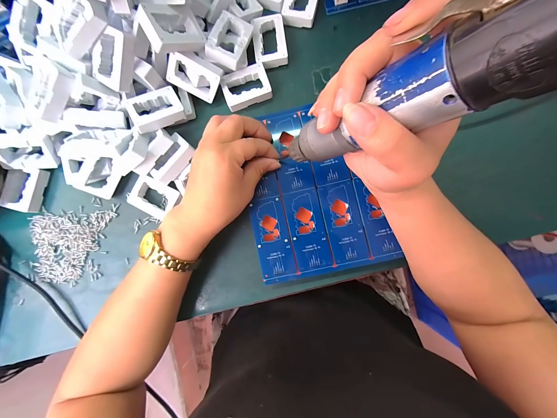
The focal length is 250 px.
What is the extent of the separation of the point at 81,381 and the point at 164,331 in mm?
84

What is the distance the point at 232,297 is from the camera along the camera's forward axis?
11.74 inches

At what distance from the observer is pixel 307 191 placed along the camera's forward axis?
279 mm

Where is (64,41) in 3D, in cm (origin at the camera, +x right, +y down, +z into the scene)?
(-20.8, -16.3, 24.2)

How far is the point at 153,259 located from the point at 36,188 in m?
0.213

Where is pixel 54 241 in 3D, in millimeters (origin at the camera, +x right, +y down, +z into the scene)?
(-286, 42, 318)

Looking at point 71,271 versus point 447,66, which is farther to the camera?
point 71,271

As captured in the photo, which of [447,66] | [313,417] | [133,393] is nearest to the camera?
[447,66]

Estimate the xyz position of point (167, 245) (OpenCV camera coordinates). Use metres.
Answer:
(-0.106, 0.035, 0.238)

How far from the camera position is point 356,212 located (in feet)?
0.901

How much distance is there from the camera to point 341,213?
27.6cm

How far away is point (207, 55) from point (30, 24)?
0.618ft

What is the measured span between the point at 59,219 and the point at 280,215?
286 mm

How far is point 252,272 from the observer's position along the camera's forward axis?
29.7 cm

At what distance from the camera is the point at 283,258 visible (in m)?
0.278

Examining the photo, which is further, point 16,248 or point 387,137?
point 16,248

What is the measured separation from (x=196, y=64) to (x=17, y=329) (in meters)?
0.401

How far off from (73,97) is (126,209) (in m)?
0.132

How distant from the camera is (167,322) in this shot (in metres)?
0.264

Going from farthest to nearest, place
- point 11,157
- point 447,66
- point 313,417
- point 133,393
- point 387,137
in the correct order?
1. point 11,157
2. point 133,393
3. point 313,417
4. point 387,137
5. point 447,66

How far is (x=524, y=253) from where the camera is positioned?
1.865 feet

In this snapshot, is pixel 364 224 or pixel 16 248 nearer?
pixel 364 224

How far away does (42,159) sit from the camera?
12.24 inches
